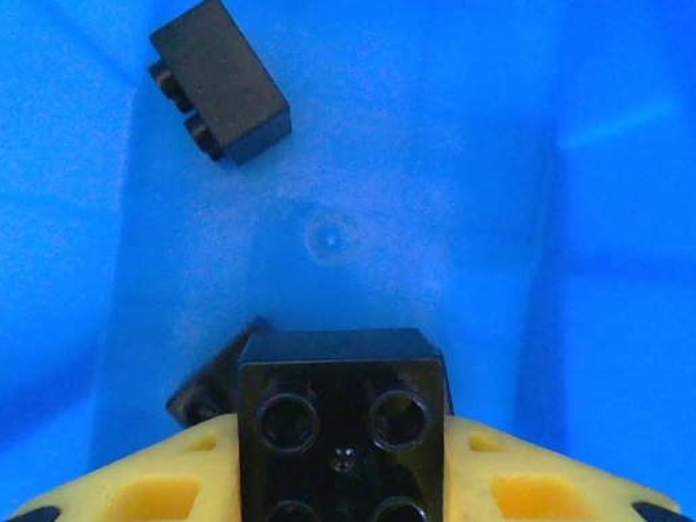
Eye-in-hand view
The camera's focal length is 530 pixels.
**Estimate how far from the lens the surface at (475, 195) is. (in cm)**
Around 16.3 centimetres.

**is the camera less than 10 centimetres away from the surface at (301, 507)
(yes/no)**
yes

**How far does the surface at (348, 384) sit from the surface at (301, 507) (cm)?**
Somewhere around 1.9 centimetres.

